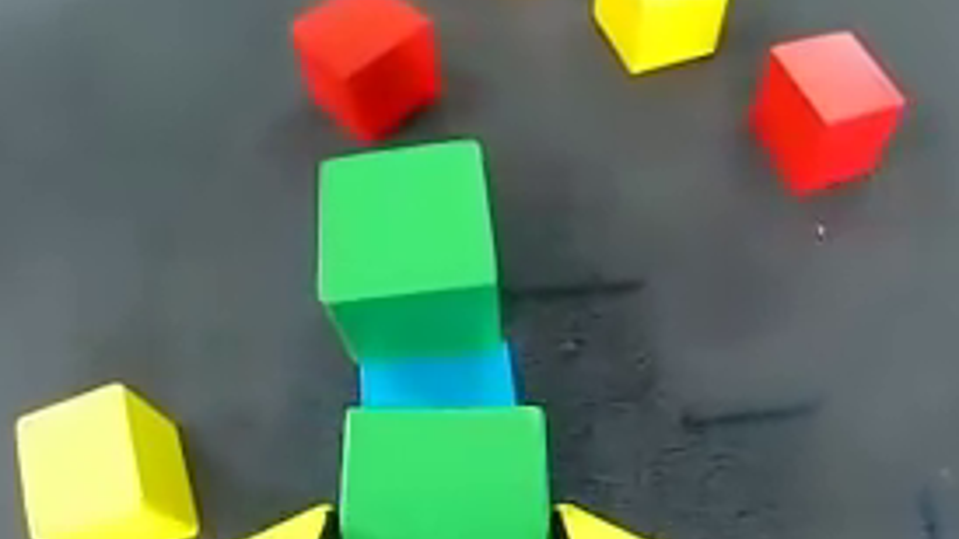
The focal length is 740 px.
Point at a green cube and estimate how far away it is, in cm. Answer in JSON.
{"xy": [442, 484], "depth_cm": 9.6}
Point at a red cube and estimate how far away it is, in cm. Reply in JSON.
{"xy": [824, 113], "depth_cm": 17.3}
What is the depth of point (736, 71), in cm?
22.0
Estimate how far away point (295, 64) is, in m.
0.233
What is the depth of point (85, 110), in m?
0.232
